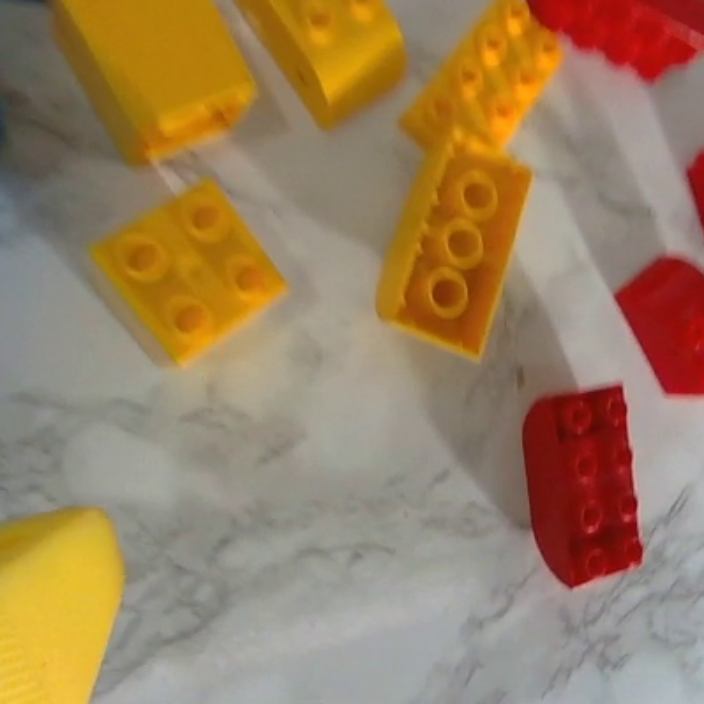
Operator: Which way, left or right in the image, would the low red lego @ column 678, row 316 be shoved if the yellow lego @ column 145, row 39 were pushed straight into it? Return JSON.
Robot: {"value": "right"}
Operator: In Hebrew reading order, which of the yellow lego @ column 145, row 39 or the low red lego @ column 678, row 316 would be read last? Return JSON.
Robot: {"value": "the yellow lego"}
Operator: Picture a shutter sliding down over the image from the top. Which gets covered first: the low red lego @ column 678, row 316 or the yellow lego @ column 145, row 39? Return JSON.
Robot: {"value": "the yellow lego"}
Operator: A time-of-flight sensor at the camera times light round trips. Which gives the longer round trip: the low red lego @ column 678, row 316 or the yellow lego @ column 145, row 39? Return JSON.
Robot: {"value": "the low red lego"}
